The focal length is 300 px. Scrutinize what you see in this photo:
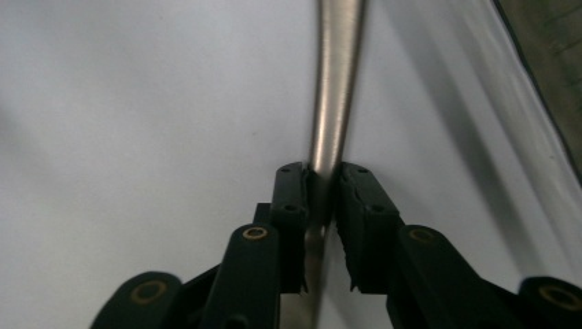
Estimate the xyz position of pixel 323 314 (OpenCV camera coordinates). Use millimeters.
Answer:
(11, 49, 98)

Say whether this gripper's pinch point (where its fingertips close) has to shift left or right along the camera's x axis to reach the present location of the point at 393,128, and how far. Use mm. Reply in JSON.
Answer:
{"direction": "right", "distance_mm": 26}

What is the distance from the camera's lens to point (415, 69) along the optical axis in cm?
9.9

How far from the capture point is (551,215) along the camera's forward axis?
0.104 meters

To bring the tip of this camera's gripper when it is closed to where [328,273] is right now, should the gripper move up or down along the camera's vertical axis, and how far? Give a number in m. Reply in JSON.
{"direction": "down", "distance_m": 0.027}

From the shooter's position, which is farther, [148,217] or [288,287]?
[148,217]

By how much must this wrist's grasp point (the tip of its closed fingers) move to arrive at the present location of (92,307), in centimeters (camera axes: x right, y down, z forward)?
(-8.6, 4.9, 0.3)

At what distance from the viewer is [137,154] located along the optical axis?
106 millimetres

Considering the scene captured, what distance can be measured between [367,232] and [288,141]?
1.83 inches

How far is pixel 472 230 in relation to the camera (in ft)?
0.348

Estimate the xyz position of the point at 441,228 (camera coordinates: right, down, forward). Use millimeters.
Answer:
(54, 23, 106)

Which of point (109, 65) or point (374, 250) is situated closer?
point (374, 250)

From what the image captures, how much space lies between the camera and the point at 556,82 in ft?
0.290

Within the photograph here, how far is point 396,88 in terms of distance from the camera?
0.328 feet

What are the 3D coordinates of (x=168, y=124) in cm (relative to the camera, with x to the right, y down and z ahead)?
(-4.3, -1.4, 10.4)

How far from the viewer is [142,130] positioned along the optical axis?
0.345 feet

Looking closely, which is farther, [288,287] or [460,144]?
[460,144]

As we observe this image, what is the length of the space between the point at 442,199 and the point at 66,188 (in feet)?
0.447

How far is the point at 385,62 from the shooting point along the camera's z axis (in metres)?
0.099

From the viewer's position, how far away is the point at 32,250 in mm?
113

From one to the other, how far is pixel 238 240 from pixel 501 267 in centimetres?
10.0

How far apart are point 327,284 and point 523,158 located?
0.080 meters

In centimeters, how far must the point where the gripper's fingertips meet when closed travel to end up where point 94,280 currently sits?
9.2

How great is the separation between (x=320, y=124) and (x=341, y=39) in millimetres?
25

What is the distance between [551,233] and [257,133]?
110 mm
